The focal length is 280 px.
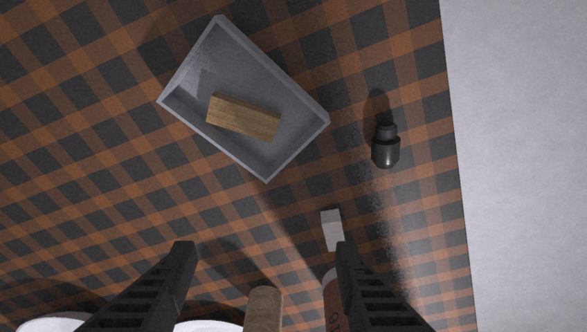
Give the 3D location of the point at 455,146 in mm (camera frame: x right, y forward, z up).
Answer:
(147, 255, 18)

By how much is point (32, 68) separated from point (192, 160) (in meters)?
0.142

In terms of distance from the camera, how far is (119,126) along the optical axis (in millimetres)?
251

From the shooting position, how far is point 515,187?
1023 mm

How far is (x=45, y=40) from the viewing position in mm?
217

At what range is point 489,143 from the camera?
93.8 centimetres

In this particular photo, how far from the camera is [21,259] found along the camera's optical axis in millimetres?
340

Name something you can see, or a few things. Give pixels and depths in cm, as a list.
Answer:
- cylinder (264, 310): 32.6 cm
- tray (246, 84): 22.8 cm
- plug (385, 145): 23.0 cm
- block (242, 117): 22.9 cm

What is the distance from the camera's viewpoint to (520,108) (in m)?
0.877

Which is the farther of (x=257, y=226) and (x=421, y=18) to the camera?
(x=257, y=226)

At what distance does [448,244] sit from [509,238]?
1.109 m

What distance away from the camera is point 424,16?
0.204m

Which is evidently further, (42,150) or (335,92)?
(42,150)

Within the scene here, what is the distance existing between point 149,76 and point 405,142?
8.89 inches

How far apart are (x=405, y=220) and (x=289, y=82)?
0.632 feet

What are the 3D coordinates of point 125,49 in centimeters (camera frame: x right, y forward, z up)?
(-13.1, 21.9, 9.1)

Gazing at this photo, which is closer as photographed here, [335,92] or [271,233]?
[335,92]

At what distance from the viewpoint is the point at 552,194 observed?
3.395 feet
